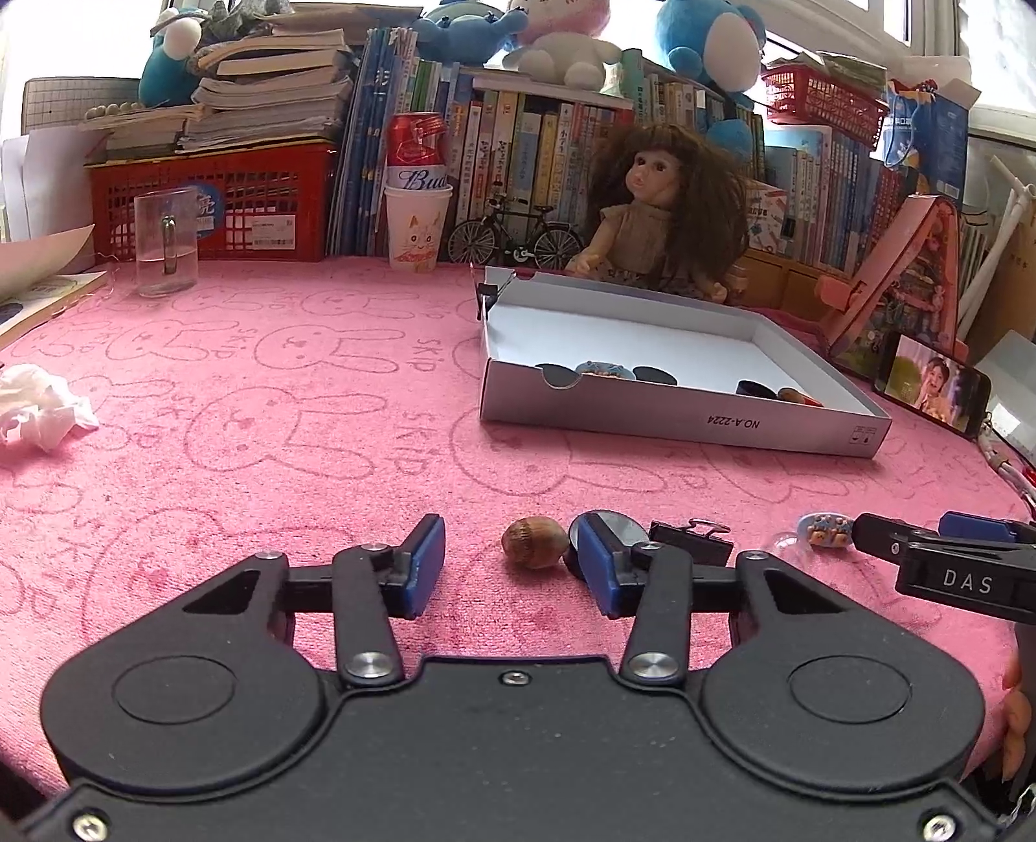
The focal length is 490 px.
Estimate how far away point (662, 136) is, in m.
0.446
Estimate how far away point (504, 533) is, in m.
0.174
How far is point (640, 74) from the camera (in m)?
0.524
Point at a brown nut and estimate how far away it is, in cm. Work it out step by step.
Position in the image: (534, 542)
Edge pixels: (502, 549), (567, 536)
Size in the image = sqrt((567 - 502)^2 + (549 - 536)^2) = 66 px
Real size: about 2.4 cm
Depth = focal length * real size / size in the image = 490 * 2.4 / 66 = 17.8 cm
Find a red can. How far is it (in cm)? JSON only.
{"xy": [415, 156], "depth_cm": 45.2}
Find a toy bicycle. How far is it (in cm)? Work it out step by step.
Position in the image: (476, 241)
Edge pixels: (455, 227), (578, 236)
Size in the image = sqrt((578 - 455)^2 + (236 - 227)^2) = 123 px
Real size: about 15.7 cm
Depth = focal length * real size / size in the image = 490 * 15.7 / 123 = 62.5 cm
